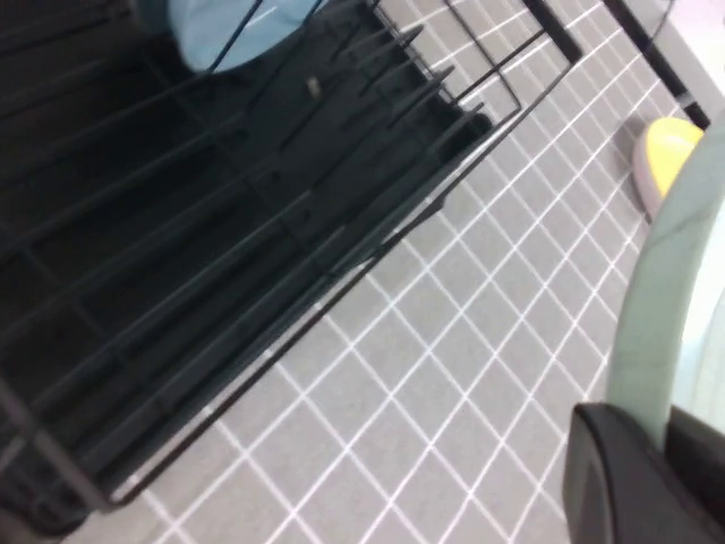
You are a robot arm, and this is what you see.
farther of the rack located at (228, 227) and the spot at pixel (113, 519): The rack located at (228, 227).
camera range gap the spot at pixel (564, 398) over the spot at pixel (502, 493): 6.9 centimeters.
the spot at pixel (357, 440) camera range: 39.3 centimeters.
